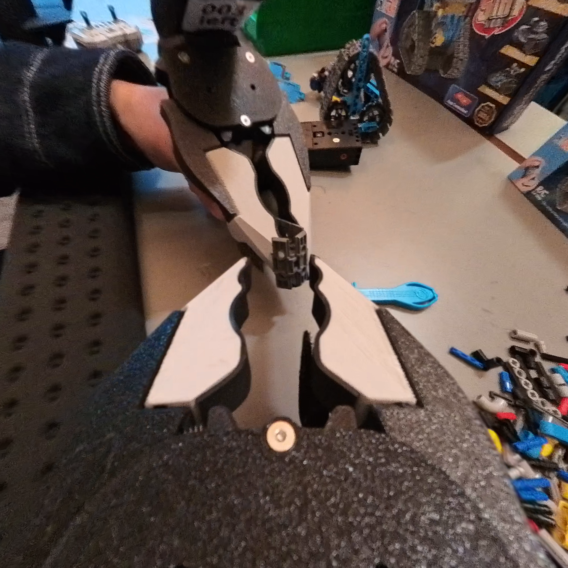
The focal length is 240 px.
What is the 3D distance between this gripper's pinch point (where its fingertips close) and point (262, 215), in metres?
0.033

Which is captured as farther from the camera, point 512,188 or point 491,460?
point 512,188

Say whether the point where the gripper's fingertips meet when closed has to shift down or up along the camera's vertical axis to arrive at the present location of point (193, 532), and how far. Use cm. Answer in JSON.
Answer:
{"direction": "down", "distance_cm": 5.6}

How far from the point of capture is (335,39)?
48.4cm

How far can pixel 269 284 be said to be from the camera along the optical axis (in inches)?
8.68

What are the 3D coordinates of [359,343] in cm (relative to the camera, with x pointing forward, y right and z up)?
(7.9, 2.5, -2.0)

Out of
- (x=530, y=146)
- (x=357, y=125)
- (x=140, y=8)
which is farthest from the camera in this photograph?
(x=140, y=8)

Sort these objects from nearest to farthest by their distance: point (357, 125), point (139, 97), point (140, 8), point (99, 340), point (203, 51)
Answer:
point (203, 51) → point (99, 340) → point (139, 97) → point (357, 125) → point (140, 8)

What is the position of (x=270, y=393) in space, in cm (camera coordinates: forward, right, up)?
(17.5, -1.0, -8.1)

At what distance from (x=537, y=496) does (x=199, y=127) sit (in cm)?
29.9

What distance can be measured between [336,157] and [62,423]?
34.0cm

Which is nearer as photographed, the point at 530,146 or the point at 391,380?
the point at 391,380

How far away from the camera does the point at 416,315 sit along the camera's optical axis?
21.3 centimetres

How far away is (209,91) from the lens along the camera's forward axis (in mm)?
143

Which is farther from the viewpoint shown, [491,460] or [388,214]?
[388,214]

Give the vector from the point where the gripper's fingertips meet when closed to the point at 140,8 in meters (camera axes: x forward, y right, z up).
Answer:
(0.407, -0.336, 0.631)

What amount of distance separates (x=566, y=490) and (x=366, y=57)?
39.4 cm

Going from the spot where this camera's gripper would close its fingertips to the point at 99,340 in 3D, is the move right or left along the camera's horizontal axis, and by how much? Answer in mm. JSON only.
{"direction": "left", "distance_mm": 129}

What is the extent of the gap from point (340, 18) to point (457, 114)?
11.80 inches

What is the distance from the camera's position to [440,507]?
42 millimetres

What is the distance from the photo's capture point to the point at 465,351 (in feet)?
0.651

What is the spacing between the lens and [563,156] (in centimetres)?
26.5

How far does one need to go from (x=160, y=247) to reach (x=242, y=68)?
0.162 m

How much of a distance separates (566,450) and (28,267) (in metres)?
0.415

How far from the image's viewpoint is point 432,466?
0.047 metres

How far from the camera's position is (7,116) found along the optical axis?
194 millimetres

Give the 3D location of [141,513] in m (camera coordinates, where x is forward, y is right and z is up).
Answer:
(0.041, -0.025, -0.040)
